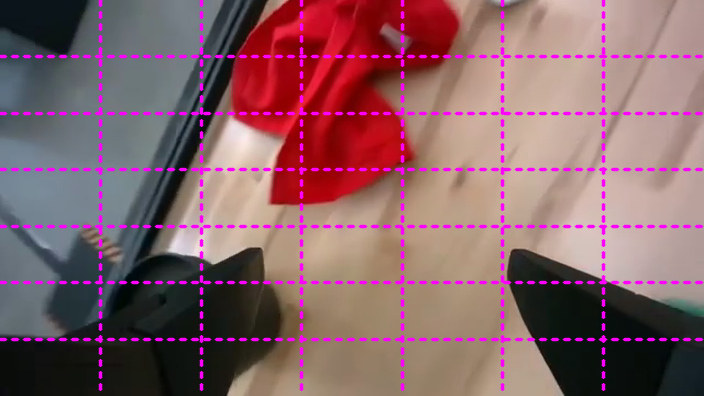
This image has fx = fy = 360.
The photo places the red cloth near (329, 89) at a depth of 13.4 inches.
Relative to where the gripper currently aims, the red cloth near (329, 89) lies 1.4 inches to the left and 1.6 inches up.
